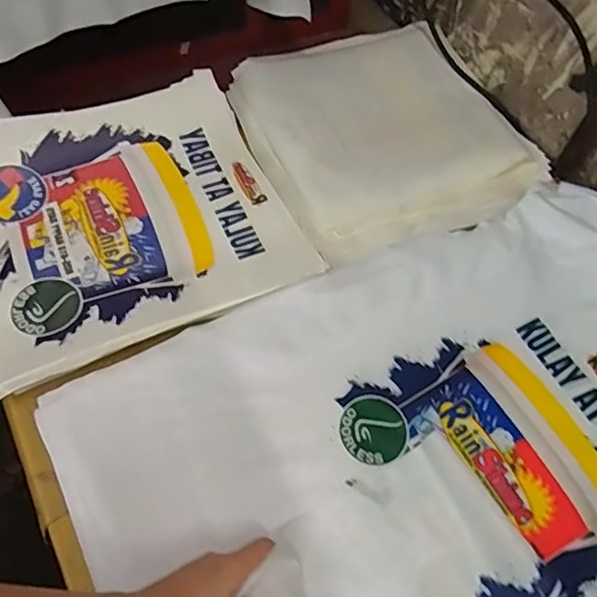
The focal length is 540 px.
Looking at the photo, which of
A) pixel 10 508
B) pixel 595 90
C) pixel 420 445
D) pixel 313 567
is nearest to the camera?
pixel 313 567

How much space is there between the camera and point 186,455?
50.5 cm

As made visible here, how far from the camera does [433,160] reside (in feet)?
2.459

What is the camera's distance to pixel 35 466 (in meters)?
0.522

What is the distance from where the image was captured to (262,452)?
0.514 metres

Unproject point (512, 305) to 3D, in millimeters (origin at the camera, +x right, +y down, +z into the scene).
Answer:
(249, 9, 628)

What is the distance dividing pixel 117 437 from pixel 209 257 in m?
0.225

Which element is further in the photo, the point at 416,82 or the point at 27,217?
the point at 416,82

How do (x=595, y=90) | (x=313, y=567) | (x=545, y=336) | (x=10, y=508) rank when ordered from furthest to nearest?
(x=10, y=508) → (x=595, y=90) → (x=545, y=336) → (x=313, y=567)

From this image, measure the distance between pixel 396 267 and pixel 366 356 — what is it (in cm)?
11.8

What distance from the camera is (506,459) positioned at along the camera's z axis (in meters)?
0.543

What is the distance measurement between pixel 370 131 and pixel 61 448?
56.1 cm

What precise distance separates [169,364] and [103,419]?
82 millimetres

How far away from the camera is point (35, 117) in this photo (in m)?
0.672

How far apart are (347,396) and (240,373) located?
115mm

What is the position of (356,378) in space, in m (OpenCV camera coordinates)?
(0.062, 0.085, 0.573)

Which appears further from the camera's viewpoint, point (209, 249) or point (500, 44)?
point (500, 44)

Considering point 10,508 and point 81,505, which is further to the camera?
point 10,508

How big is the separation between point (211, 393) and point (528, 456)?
12.82 inches

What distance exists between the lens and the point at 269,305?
1.973ft

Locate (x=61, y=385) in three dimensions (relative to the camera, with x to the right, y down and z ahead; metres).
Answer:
(-0.247, 0.091, 0.561)

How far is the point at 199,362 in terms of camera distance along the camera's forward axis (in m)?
0.561

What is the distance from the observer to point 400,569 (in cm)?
47.6
